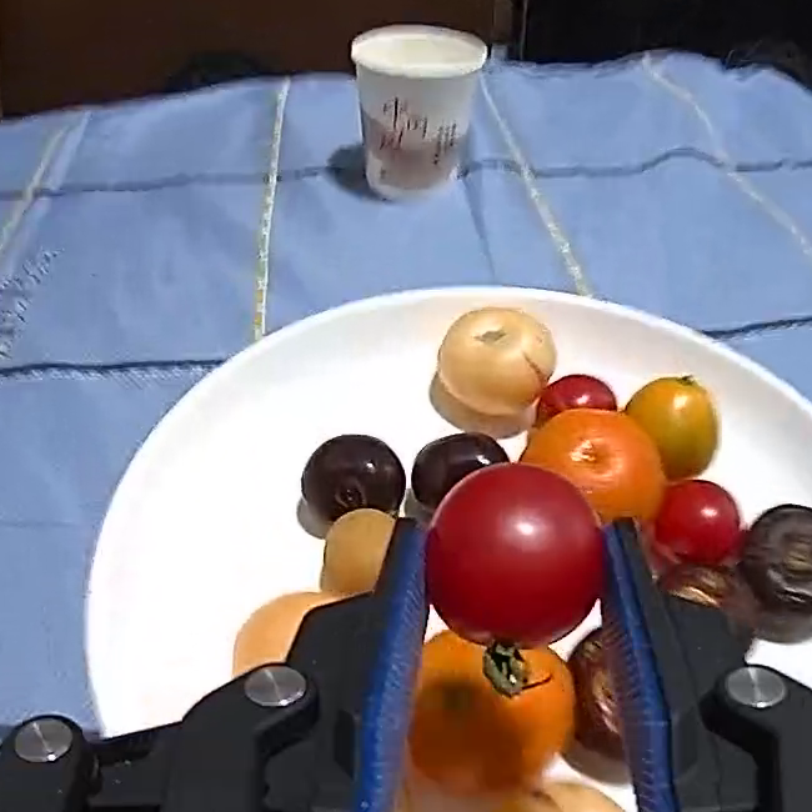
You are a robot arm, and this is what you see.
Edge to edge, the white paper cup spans 6.0cm.
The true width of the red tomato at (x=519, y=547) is 2.7cm.
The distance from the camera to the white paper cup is 36.8cm.
